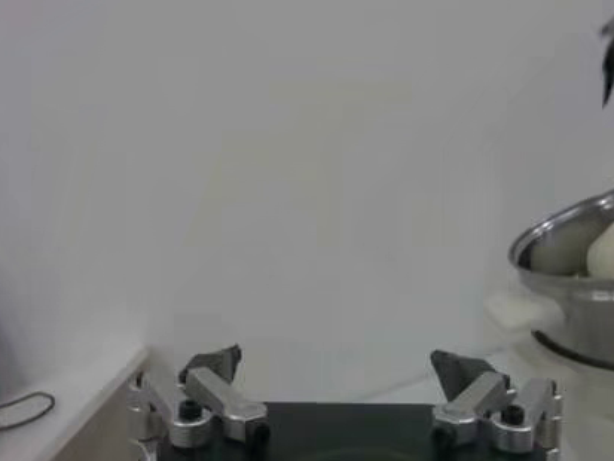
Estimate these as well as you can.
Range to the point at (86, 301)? 770 millimetres.
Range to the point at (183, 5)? 709 millimetres.
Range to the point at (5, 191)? 755 millimetres.
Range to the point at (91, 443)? 795 millimetres.
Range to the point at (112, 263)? 761 millimetres.
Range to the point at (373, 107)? 714 millimetres.
